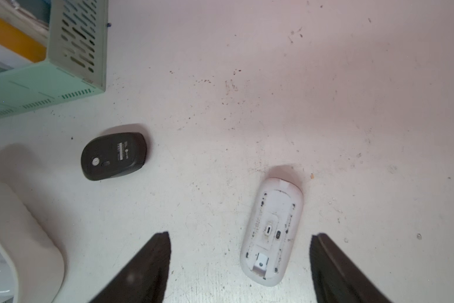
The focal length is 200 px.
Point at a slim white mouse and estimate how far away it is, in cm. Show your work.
Pixel: (271, 229)
Edge pixels: (247, 225), (294, 238)
Size in pixels = √((294 − 247)² + (238 − 225)²) = 49 px
Real size ≈ 5.5 cm
Depth = focal length × real size / size in pixels = 200 × 5.5 / 49 = 22.4 cm
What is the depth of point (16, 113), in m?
0.363
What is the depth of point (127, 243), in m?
0.278
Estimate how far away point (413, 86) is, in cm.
25.5
